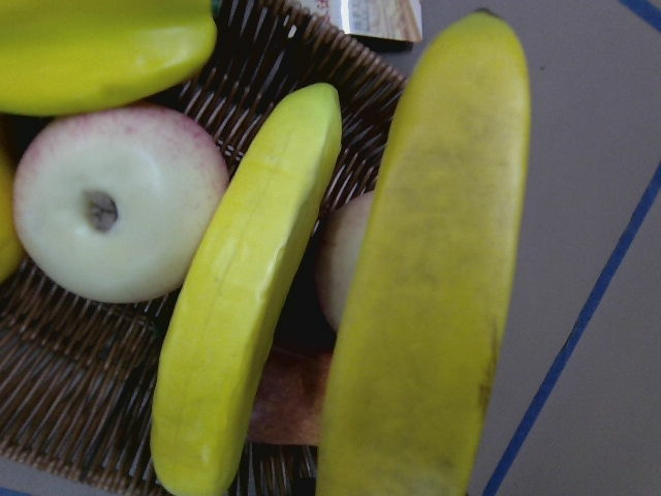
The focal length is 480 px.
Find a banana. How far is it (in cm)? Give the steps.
Pixel: (426, 315)
Edge pixels: (363, 244), (512, 277)
Apparent size = sqrt((512 - 363)**2 + (277 - 244)**2) = 153 px
Actual size ~ 3.5 cm
Distance = focal length * actual size / apparent size = 480 * 3.5 / 153 = 11.0 cm
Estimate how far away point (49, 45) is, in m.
0.155
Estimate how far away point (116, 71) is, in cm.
16.0
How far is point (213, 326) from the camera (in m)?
0.161
